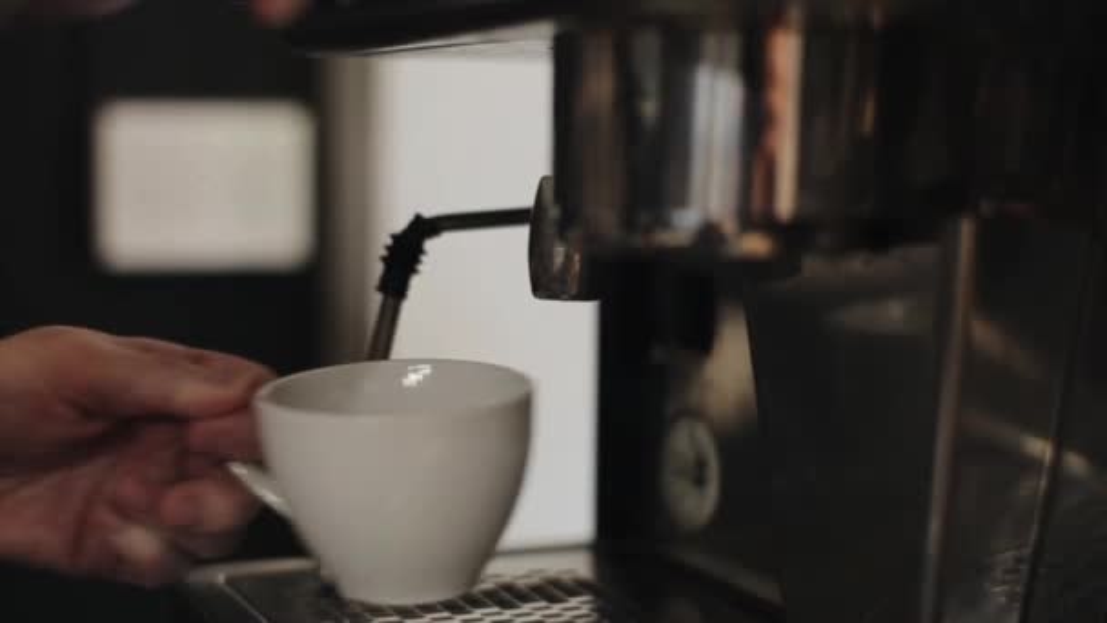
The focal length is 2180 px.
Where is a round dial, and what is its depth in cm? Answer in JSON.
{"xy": [690, 474], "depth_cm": 92.0}
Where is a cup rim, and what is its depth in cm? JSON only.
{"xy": [437, 412], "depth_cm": 66.4}
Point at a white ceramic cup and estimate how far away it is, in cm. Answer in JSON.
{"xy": [396, 472], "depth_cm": 66.4}
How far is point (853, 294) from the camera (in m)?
0.695
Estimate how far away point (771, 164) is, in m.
0.628
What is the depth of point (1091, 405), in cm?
70.9
